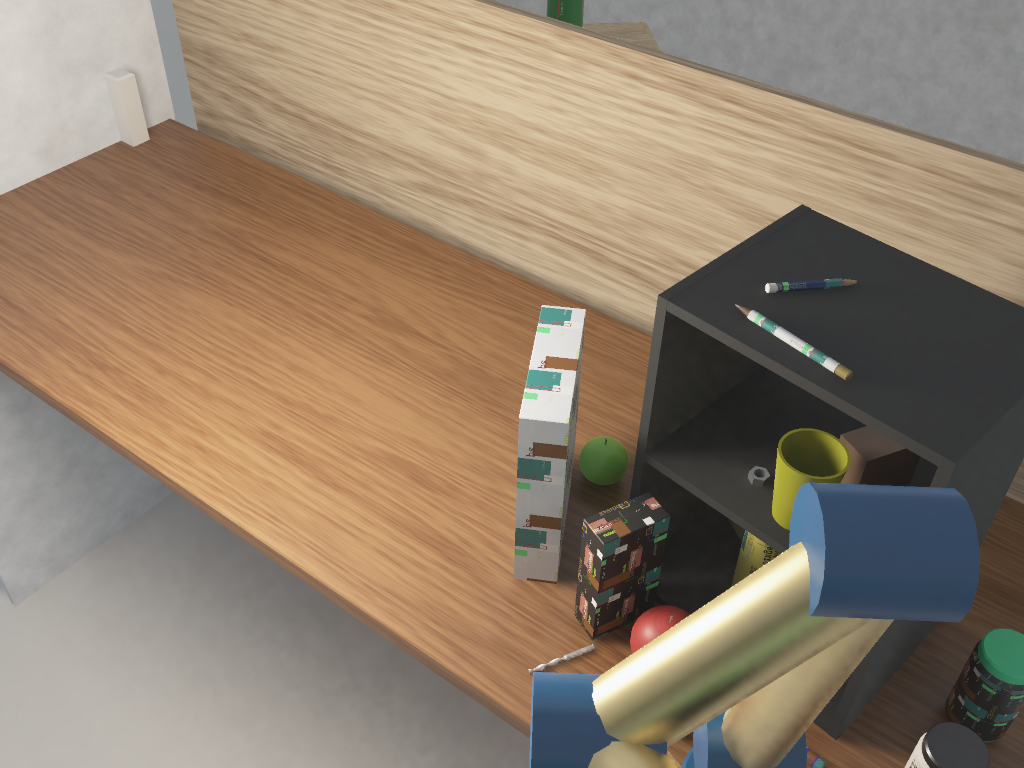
Calculate the distance from the pencil located at (808, 285) to the pen located at (797, 343). A rough figure will do.
10 centimeters
Distance of the pen located at (797, 343) from the lens? A rough figure will do.
94 centimeters
Need depth of the cup located at (809, 460) from the camera. A rough figure will do.
106 centimeters
Could you estimate how far the surface at (469, 547) is from the camera? A rough figure will do.
131 centimeters
which of the surface at (697, 165) and the pencil located at (808, 285) does the camera see from farther away
the surface at (697, 165)
What's the front-to-back distance from the surface at (879, 658) to the surface at (577, 512), relative to the camera? A rough figure will do.
31 centimeters
